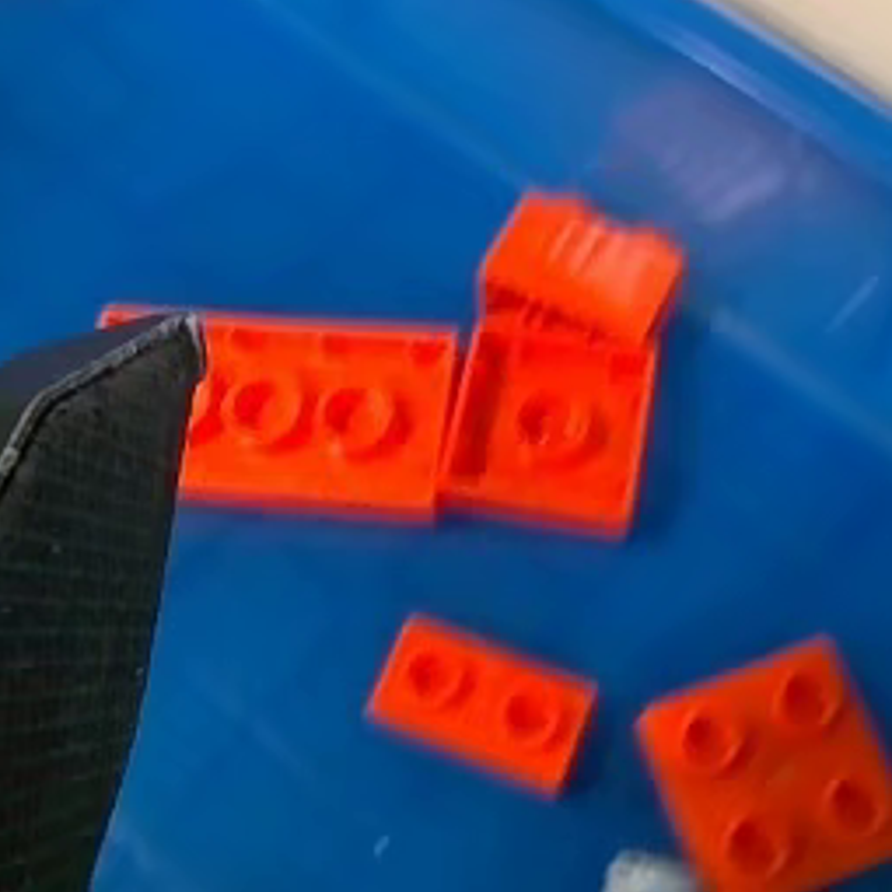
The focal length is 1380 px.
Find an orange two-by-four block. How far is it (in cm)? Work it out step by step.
Pixel: (771, 764)
Edge pixels: (672, 823), (875, 737)
Span in pixels = sqrt((875 - 672)**2 + (823 - 737)**2) = 220 px
Real span ~ 3.0 cm
Distance = focal length * real span / span in pixels = 1380 * 3.0 / 220 = 18.8 cm
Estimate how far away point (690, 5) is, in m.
0.20
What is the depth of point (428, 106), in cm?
25.6
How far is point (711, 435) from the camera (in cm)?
21.8
